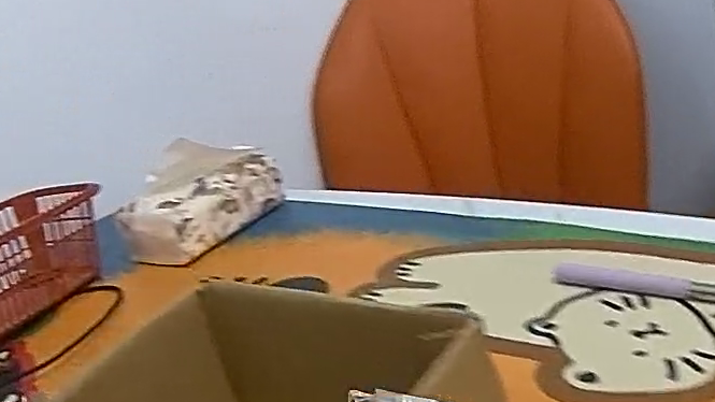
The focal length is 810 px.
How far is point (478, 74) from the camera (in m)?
1.137
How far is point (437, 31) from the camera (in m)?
1.135
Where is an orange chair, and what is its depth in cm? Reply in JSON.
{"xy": [482, 82], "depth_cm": 113.9}
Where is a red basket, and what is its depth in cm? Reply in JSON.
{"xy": [3, 264], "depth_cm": 61.5}
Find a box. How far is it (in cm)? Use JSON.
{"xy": [218, 372], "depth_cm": 38.9}
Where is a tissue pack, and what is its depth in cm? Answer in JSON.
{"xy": [202, 205], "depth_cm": 68.9}
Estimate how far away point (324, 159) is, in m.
1.163
